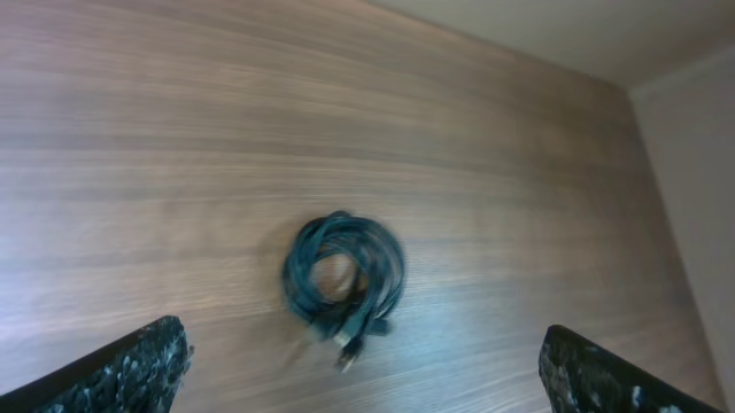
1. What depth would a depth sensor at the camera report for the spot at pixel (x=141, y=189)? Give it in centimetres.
30.7
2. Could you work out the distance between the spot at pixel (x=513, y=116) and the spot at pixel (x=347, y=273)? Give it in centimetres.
39.9
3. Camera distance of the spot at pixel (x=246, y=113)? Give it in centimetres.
37.1
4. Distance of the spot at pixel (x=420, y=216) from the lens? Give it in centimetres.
44.9
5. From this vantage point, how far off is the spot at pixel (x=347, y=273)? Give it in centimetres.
38.1
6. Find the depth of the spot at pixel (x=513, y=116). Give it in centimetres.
59.9
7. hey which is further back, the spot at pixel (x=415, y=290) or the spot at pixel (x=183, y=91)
spot at pixel (x=415, y=290)
